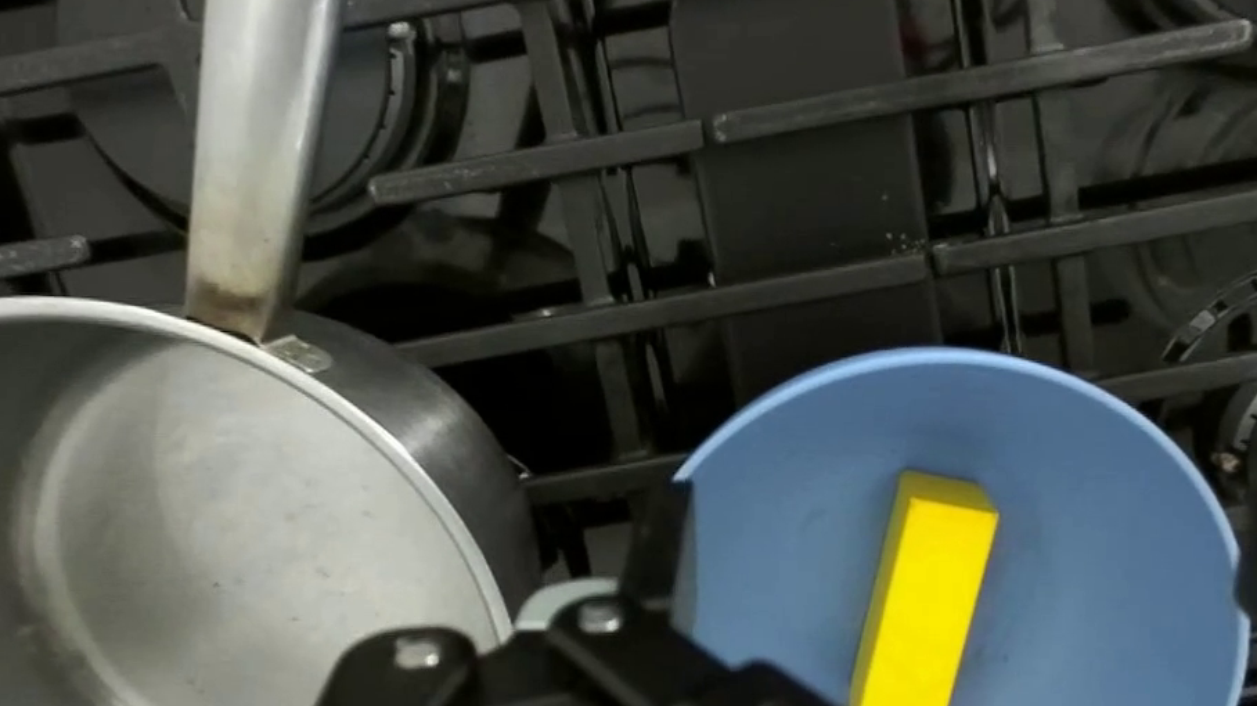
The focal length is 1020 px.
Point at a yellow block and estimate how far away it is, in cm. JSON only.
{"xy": [928, 602], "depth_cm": 30.3}
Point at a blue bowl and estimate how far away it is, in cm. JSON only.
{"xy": [1106, 561], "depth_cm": 30.6}
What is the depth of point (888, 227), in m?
0.315
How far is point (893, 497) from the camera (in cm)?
32.7
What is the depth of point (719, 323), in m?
0.322
